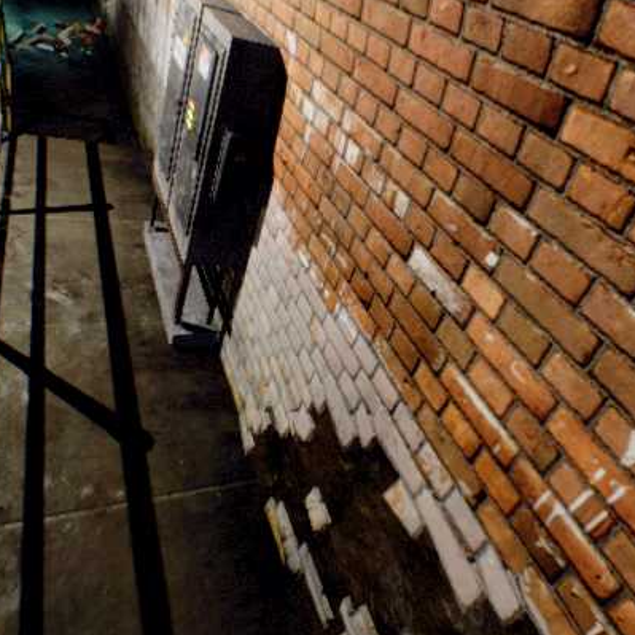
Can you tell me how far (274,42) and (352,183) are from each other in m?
1.05

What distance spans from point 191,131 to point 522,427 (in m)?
2.26

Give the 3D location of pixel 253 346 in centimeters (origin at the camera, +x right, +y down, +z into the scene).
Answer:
(-36, 14, 286)

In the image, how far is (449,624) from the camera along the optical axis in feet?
5.08

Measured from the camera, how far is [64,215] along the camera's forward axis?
4.01 meters

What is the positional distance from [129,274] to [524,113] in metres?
3.22

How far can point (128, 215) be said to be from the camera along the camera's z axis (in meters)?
4.29

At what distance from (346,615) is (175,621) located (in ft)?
2.39

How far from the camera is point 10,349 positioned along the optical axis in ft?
9.56

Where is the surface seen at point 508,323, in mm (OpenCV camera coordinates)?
(464, 8, 1255)

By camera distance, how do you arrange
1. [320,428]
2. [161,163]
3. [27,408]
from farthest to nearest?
[161,163] > [27,408] > [320,428]

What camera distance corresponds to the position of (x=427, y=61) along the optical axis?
4.46ft

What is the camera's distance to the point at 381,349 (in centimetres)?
177

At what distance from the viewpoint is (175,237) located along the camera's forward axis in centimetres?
315

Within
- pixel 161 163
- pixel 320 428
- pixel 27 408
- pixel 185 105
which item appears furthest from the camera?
pixel 161 163

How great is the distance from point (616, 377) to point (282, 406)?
169cm

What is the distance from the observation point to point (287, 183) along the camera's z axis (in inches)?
93.7

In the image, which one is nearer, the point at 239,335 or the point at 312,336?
the point at 312,336

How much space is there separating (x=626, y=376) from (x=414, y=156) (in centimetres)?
83

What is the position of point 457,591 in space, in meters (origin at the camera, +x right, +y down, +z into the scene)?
(0.37, 0.72, 1.45)

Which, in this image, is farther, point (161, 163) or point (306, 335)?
point (161, 163)

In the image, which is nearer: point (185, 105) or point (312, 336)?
point (312, 336)

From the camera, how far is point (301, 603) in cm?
241
